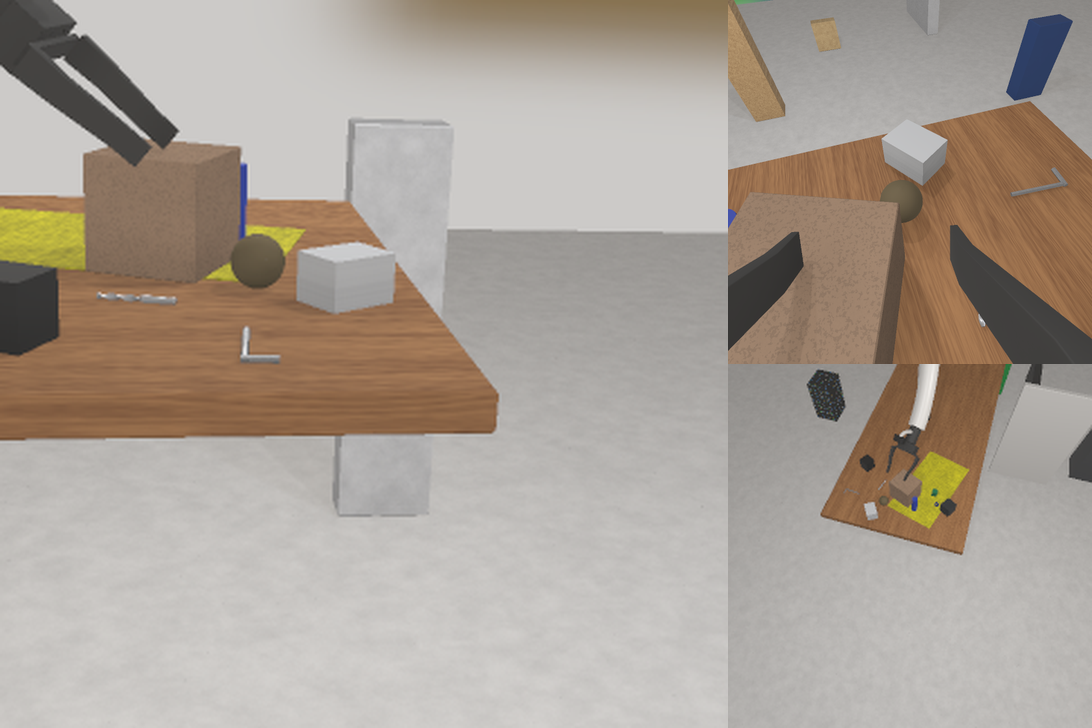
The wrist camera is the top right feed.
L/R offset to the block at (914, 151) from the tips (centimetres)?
2.8cm right.

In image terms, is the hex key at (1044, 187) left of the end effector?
No.

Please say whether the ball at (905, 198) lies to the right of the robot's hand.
Yes.

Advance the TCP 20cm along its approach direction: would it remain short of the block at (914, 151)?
No.

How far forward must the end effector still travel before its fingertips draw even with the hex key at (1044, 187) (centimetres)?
14.1cm.

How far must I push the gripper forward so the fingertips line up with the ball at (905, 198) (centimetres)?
9.6cm.

